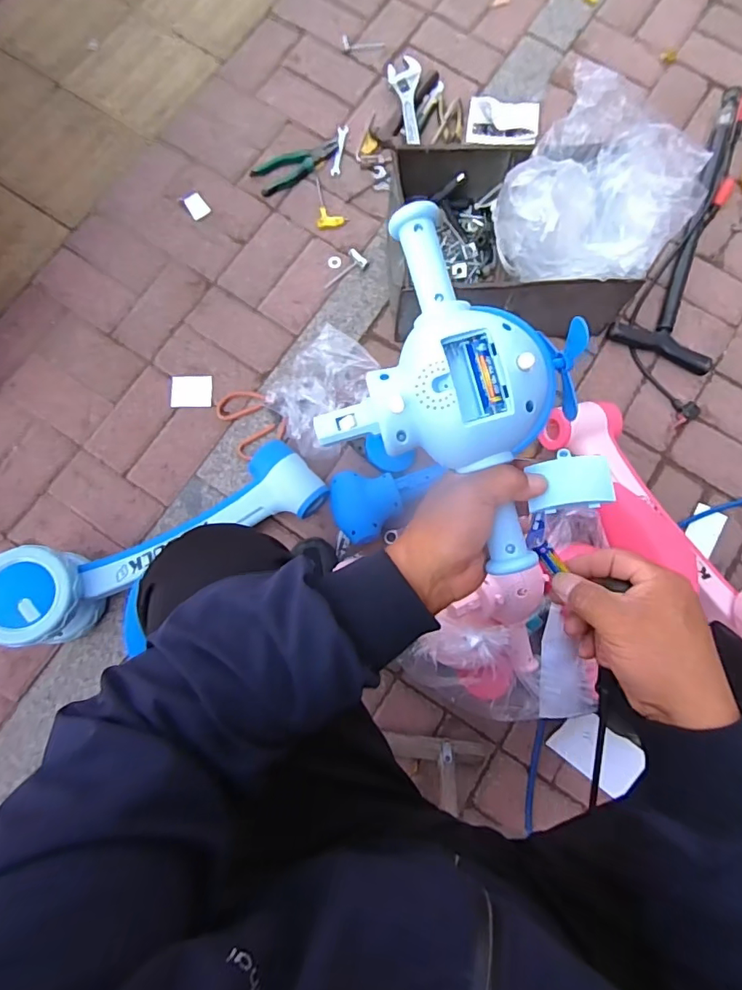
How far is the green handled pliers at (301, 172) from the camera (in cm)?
101.4
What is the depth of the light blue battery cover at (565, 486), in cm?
37.2
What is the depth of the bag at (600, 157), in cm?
79.5
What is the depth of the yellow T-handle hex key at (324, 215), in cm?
100.7
